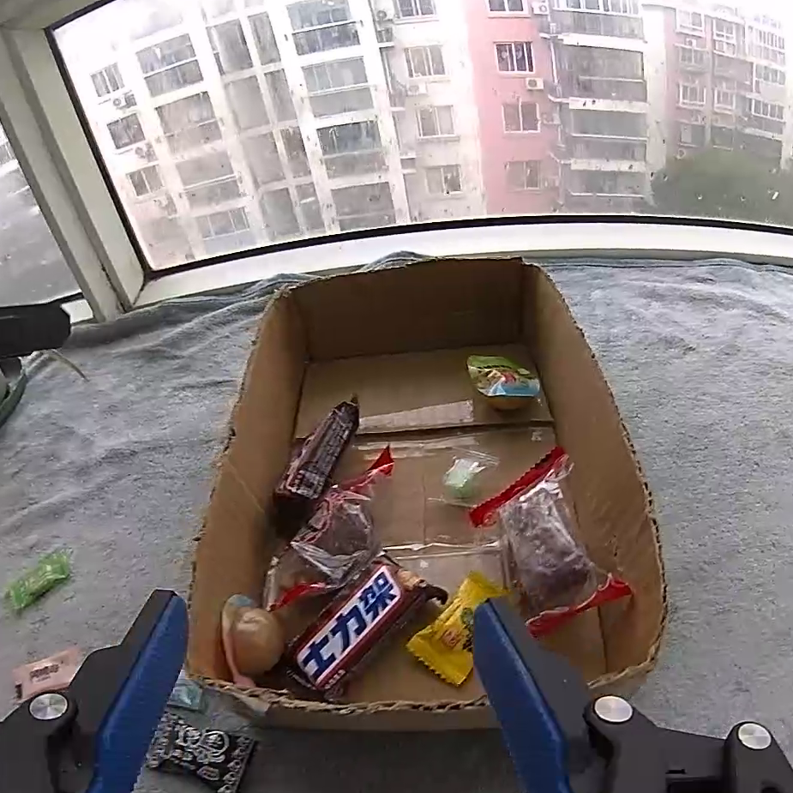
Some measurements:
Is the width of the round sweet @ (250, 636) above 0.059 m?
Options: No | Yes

No

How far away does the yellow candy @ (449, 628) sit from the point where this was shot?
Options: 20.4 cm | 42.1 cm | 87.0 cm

20.4 cm

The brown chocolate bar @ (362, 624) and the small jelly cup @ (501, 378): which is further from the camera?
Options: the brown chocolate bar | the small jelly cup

the small jelly cup

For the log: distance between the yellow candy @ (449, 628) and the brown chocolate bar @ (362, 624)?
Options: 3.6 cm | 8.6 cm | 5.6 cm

3.6 cm

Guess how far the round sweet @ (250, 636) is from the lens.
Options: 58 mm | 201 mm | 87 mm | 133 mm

201 mm

